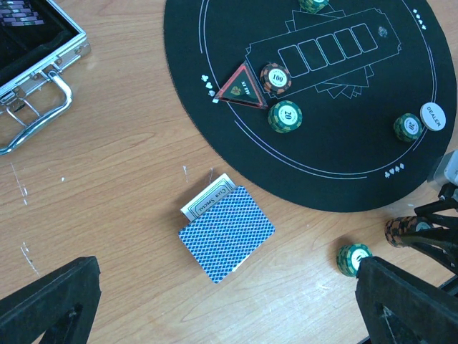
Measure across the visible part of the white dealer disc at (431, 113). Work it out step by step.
True size ≈ 4.8 cm
Edge pixels: (428, 102), (438, 131)
Size in pixels = sqrt((438 - 428)^2 + (131 - 102)^2) = 31 px
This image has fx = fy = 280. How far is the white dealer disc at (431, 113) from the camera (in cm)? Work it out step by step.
Depth = focal length * true size / size in pixels = 280 * 4.8 / 31 = 43.4 cm
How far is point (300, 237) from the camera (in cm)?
34.9
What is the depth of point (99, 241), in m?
0.290
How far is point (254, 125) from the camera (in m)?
0.361
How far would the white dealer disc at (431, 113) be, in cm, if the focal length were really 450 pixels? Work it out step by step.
Depth = focal length * true size / size in pixels = 450 * 4.8 / 31 = 69.7 cm
